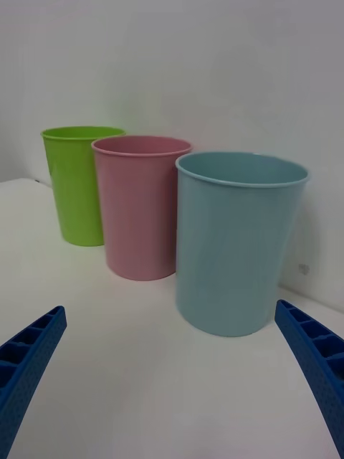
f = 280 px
Prompt: How long is the light blue bin at (234, 226) please?
Response: 26.2 centimeters

Prompt: For the light blue bin at (234, 226) and the lime green bin at (71, 161), which is farther from the camera?
Response: The lime green bin

Prompt: Say the depth of the pink bin at (137, 187).
Response: 41.5 centimeters

Prompt: With the gripper opened to 30 centimeters, will the light blue bin at (234, 226) fit between the fingers?
Response: Yes

